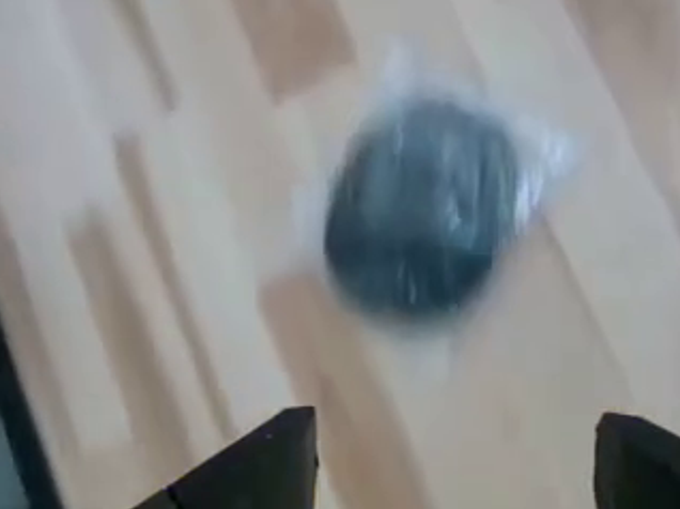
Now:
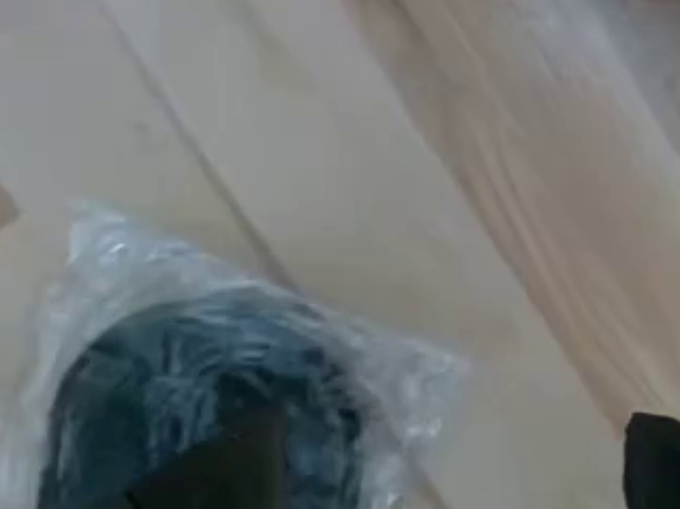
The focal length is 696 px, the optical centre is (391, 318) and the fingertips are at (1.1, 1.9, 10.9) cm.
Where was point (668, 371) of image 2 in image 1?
out of view
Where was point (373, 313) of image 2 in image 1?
[534, 115]
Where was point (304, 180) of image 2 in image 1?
[510, 48]
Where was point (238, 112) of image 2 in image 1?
[483, 13]
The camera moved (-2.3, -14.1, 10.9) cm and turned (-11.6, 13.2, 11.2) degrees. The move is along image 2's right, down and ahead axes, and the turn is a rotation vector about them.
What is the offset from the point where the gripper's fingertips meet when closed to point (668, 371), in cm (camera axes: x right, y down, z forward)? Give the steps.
Same point in image 1: out of view, so can't triangulate
Estimated depth ≈ 16.1 cm
Right of the camera = (x - centre x) × depth / focal length = (668 - 391) × 16.1 / 696 = 6.4 cm
Down from the camera = (y - centre y) × depth / focal length = (371 - 318) × 16.1 / 696 = 1.2 cm
Offset = (right, down, depth) - fingertips = (6.4, 1.2, 16.1) - (1.1, 1.9, 10.9) = (5.3, -0.7, 5.2) cm
Between the fingers? no
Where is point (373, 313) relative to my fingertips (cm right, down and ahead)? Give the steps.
Same point in image 1: (534, 115)
Lens distortion: small
Corrected for the turn = (534, 115) rotated by (11.6, -13.2, -11.2) degrees = (318, -56)
Disparity in y = -56 - 313 = -369 px
Pixels from centre = -56 - 318 = -374 px
Depth = (focal length × move down - pixels from centre × move ahead) / disparity = (696 × (-14.1) - (-374) × 10.9) / (-369) = (-9813.6 - (-4076.6)) / (-369) = -5737 / (-369) = 15.5 cm
Right of the camera = (x - centre x) × depth / focal length = (373 - 391) × 15.5 / 696 = -0.4 cm
Down from the camera = (y - centre y) × depth / focal length = (313 - 318) × 15.5 / 696 = -0.1 cm
Offset = (right, down, depth) - fingertips = (-0.4, -0.1, 15.5) - (1.1, 1.9, 10.9) = (-1.5, -2.0, 4.6) cm
Between the fingers? no
